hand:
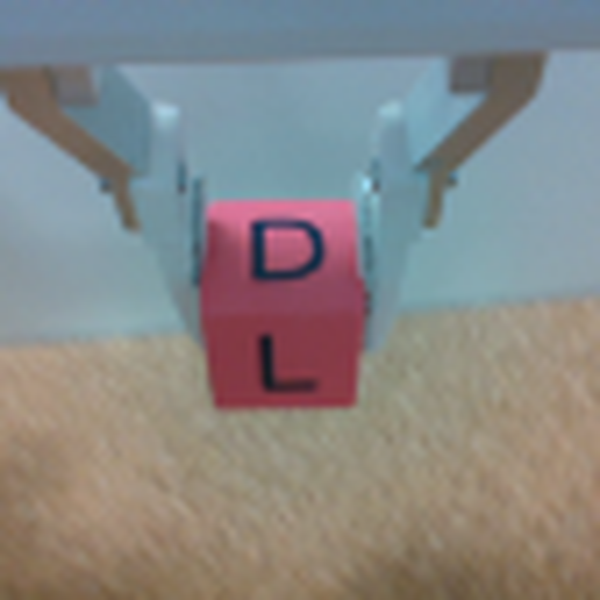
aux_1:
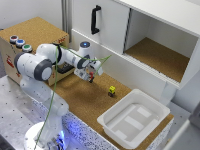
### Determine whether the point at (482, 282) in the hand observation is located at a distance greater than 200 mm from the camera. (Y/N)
Y

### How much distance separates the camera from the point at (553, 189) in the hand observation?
318 mm

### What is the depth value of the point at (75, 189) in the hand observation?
316 mm

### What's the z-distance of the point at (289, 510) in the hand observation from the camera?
294 mm

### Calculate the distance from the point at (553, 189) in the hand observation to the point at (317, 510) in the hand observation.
165 mm

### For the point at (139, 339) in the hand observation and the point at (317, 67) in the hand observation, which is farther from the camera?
The point at (139, 339) in the hand observation

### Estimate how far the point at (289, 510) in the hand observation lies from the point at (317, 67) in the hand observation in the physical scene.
174 mm

